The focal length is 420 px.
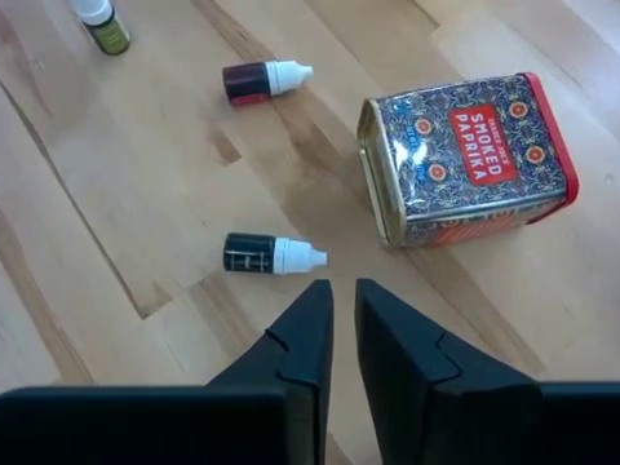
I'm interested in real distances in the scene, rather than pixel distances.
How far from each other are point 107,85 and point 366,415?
22.5 centimetres

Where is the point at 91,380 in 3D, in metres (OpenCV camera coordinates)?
(-0.103, 0.070, 0.196)

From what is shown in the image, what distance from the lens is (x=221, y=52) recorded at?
247 millimetres

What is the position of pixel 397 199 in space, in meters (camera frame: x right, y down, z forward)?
(0.036, -0.014, 0.175)

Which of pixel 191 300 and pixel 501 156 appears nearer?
pixel 501 156

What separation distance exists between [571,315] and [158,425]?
0.225m

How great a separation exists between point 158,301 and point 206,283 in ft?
0.081

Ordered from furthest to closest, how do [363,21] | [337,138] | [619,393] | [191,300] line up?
[363,21] → [337,138] → [191,300] → [619,393]

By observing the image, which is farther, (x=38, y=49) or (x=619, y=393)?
(x=38, y=49)

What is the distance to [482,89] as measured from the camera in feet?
0.629

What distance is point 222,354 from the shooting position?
20.0 cm

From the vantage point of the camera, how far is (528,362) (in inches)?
7.88

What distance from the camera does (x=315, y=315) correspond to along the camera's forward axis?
0.082 metres

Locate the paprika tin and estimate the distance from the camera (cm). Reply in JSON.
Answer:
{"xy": [469, 155], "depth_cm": 18.2}

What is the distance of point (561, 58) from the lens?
247 mm

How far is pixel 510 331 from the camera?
0.670 ft

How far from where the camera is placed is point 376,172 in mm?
202

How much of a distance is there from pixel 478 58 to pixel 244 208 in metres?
0.164
